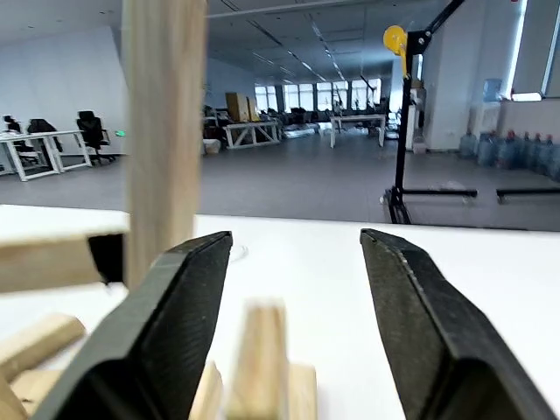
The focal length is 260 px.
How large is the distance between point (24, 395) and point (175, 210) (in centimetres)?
18.2

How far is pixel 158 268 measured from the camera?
0.067 meters

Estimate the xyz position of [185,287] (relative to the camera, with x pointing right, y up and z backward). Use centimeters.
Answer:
(-2.5, -1.6, -6.5)

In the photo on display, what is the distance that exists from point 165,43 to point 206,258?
0.081 m

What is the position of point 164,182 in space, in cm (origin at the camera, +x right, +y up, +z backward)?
(-5.0, 1.6, -10.6)

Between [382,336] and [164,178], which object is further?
[164,178]

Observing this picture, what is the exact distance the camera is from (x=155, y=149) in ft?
0.338

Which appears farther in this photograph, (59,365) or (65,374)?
(59,365)

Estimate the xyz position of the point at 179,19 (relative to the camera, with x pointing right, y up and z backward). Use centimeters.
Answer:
(-4.1, 7.5, -9.8)

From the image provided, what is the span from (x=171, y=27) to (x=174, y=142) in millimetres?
40

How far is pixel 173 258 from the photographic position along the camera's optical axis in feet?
0.230

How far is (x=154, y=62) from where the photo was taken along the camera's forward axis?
9.8 centimetres

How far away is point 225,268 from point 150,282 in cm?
3.7

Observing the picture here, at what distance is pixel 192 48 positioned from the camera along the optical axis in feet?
0.358

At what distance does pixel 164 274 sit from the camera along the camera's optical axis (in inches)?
2.56

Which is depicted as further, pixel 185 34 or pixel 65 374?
pixel 185 34

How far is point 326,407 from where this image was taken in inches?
7.01

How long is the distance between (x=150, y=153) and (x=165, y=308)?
7.0 centimetres

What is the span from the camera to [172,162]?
10.6 cm

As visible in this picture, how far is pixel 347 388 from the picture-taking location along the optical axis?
19.0 cm

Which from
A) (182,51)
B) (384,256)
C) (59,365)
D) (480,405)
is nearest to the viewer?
(480,405)

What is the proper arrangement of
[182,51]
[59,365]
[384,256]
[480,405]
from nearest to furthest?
1. [480,405]
2. [384,256]
3. [182,51]
4. [59,365]

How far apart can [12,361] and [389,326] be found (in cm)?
29.2
